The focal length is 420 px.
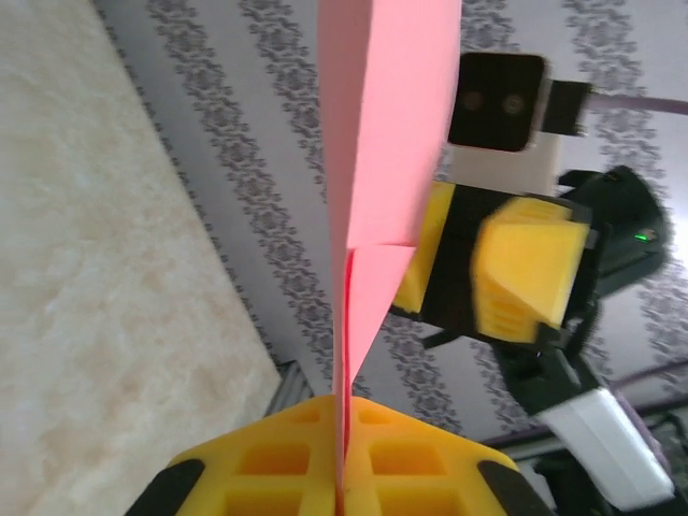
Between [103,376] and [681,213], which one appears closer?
[103,376]

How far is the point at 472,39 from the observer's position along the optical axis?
554 mm

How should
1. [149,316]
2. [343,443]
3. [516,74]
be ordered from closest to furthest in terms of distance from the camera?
[343,443], [516,74], [149,316]

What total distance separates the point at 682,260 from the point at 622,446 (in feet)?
1.42

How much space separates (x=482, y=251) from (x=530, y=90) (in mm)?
96

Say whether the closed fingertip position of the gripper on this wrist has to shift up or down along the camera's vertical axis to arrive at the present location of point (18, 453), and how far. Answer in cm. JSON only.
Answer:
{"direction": "down", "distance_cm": 10.1}

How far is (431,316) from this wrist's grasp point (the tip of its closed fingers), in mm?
98

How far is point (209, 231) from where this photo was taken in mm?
708

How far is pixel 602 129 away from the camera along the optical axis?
22.63 inches

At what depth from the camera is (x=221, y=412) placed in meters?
0.52

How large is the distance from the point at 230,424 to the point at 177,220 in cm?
27.7

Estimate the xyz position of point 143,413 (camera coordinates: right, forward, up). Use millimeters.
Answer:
(-188, 409, -148)

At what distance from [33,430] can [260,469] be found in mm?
330

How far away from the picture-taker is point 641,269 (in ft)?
0.83

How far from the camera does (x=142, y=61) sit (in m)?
0.64

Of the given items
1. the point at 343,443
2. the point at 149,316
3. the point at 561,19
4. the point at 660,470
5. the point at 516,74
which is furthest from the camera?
the point at 561,19

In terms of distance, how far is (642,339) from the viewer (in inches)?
26.35

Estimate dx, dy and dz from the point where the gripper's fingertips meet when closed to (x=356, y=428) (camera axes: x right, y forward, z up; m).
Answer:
(0.003, -0.020, 0.005)

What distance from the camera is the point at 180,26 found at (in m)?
0.62

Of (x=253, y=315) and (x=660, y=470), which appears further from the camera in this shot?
(x=253, y=315)

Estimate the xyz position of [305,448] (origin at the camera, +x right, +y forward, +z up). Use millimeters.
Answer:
(-5, 69, -31)

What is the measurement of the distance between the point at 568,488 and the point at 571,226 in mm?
389

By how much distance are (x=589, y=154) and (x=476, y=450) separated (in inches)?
25.28

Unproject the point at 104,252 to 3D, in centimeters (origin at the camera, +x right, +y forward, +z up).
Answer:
(-23.9, 43.3, 1.0)

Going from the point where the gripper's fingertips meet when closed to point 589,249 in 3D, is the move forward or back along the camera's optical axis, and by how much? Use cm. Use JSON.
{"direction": "forward", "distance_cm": 8.1}

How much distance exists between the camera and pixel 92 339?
383mm

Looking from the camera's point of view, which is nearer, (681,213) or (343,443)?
(343,443)
